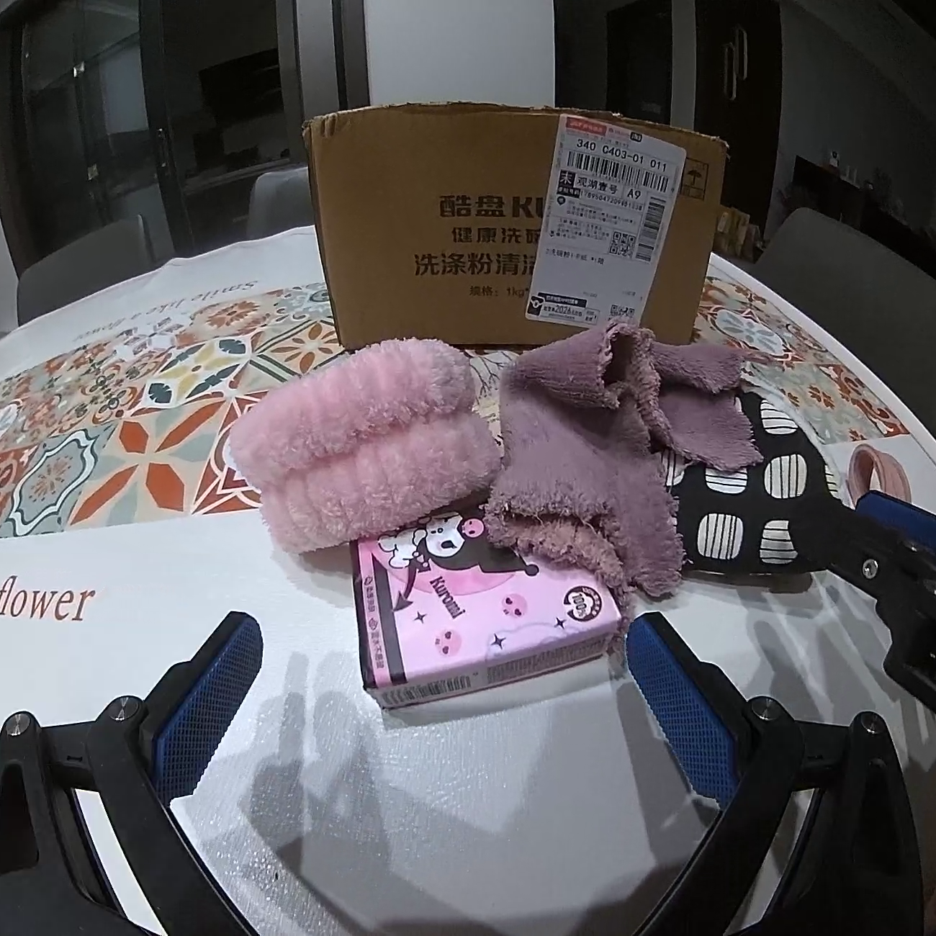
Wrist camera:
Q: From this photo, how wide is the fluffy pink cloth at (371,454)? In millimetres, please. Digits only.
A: 52
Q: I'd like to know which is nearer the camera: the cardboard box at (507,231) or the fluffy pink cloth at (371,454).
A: fluffy pink cloth
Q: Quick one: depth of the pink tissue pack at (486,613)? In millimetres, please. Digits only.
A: 113
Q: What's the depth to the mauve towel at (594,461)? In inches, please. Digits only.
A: 5.7
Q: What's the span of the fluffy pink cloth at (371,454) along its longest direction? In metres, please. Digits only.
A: 0.077
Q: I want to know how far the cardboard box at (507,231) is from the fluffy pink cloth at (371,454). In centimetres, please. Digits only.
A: 16.1
